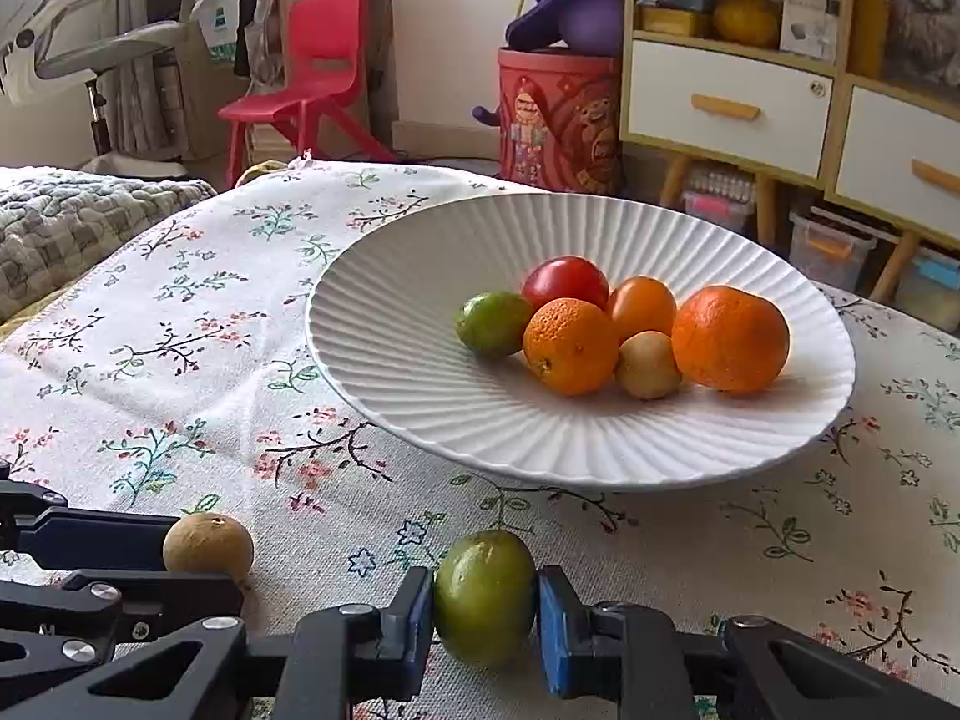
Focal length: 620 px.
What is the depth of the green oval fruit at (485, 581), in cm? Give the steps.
True span ≈ 3.0 cm
Edges: (485, 531), (485, 666)
Span in pixels = 666 - 531 = 135 px
Distance from the camera = focal length · true span / span in pixels = 620 · 3.0 / 135 = 13.8 cm
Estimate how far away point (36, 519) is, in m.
0.136
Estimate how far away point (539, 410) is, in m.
0.224
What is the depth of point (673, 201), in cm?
108.2
